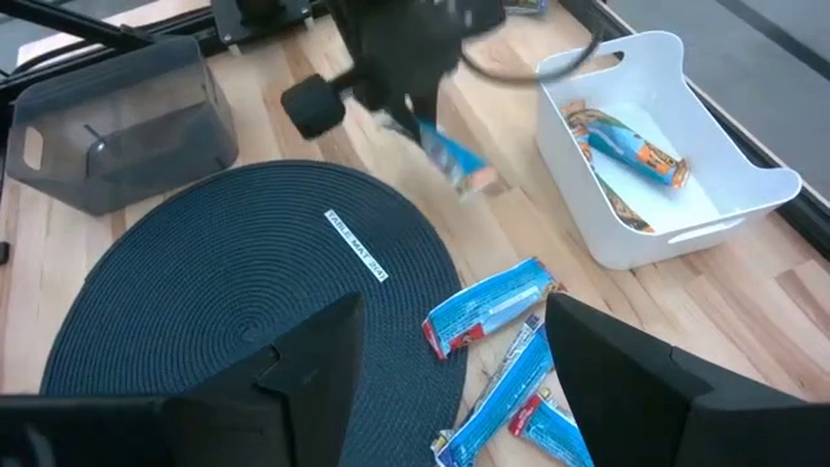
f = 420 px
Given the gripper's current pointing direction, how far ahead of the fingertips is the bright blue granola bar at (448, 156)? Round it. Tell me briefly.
It's 10 inches.
